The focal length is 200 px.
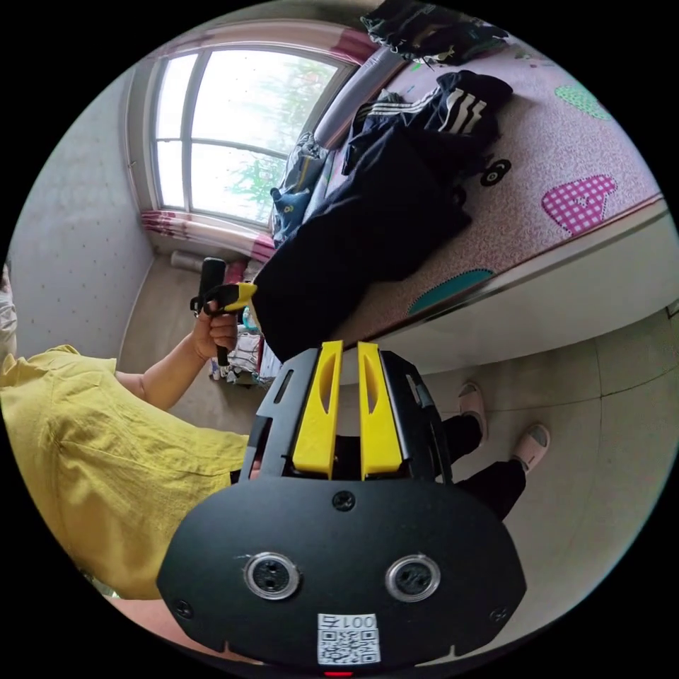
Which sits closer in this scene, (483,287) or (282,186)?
(483,287)

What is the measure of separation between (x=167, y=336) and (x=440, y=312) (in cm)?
374.1

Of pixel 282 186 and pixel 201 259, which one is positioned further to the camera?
pixel 201 259

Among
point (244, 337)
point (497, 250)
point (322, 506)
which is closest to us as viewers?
point (322, 506)

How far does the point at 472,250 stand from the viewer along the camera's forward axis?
196 mm

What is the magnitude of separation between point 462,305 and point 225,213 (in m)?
3.425

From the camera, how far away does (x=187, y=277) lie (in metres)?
2.831

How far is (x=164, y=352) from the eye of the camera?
2404 millimetres

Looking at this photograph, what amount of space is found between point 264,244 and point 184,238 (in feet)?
4.469

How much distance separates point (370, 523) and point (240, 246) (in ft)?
10.525

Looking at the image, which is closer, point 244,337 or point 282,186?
point 282,186

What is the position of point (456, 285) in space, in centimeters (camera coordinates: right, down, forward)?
(14.4, -7.8, 22.3)

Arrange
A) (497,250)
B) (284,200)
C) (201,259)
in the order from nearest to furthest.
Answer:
(497,250)
(284,200)
(201,259)

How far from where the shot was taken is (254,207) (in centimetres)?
229.0

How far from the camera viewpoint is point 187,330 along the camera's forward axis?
8.704 ft

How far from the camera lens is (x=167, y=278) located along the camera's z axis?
8.680 ft

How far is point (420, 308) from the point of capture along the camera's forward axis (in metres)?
0.274

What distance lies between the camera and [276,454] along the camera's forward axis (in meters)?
0.061

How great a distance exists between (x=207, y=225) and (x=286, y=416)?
10.893 ft

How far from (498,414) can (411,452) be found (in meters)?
0.963

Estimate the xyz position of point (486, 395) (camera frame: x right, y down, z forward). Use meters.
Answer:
(0.674, 0.230, 0.775)

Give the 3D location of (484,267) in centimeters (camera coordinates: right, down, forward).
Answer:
(16.2, -9.0, 18.3)

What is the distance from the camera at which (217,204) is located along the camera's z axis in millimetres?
2118
